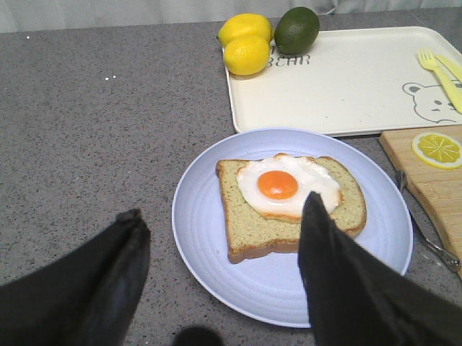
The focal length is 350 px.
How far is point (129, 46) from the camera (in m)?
0.63
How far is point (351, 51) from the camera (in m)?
0.60
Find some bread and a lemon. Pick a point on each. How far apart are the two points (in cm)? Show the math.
Bread: pixel (254, 236), depth ≈ 32.8 cm
Lemon: pixel (244, 24), depth ≈ 54.9 cm
Difference across the image ≈ 27.8 cm
Depth difference = 54.9 - 32.8 = 22.1 cm
Straight-line distance = √(difference across the image² + depth difference²) = √(27.8² + 22.1²) = 35.5 cm
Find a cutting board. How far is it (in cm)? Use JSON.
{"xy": [435, 187], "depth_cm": 37.4}
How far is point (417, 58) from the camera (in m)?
0.58
